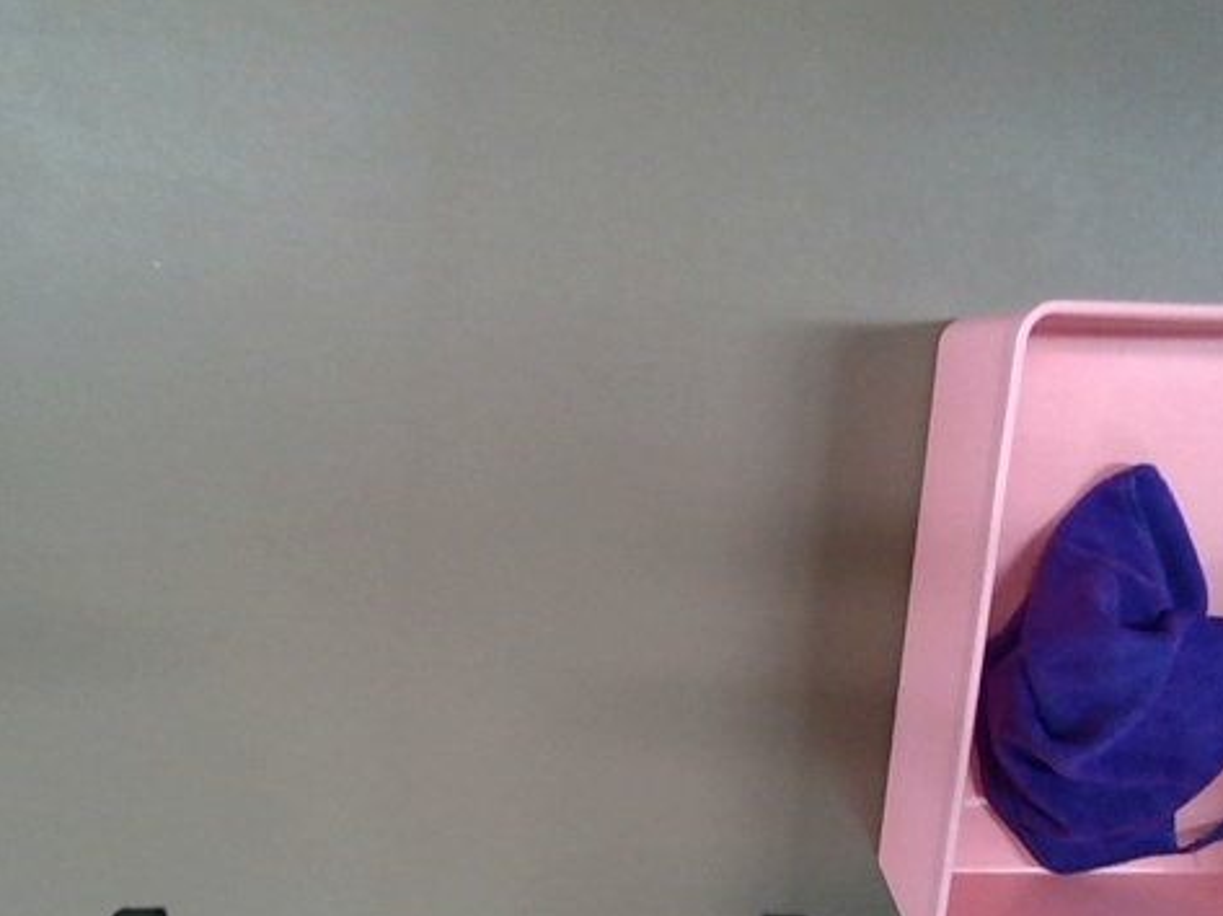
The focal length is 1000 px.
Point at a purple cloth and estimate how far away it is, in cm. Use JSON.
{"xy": [1118, 699], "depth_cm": 47.4}
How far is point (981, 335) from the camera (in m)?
0.429
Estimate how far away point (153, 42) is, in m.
0.443
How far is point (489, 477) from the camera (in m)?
0.498
